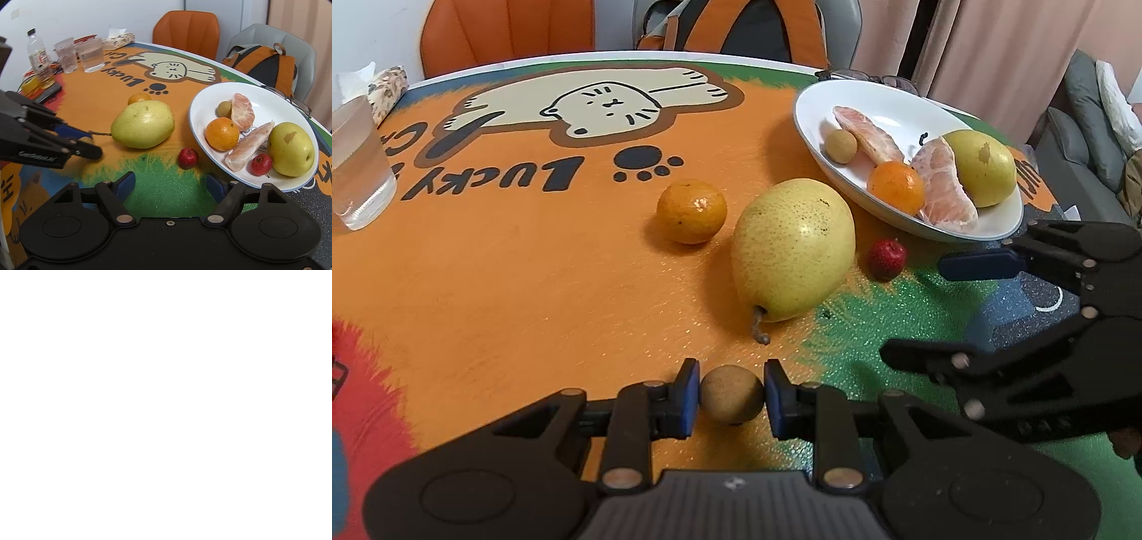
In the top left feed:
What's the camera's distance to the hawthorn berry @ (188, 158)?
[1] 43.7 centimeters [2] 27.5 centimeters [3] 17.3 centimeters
3
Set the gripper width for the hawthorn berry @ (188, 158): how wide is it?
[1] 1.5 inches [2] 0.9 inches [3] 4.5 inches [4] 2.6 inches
2
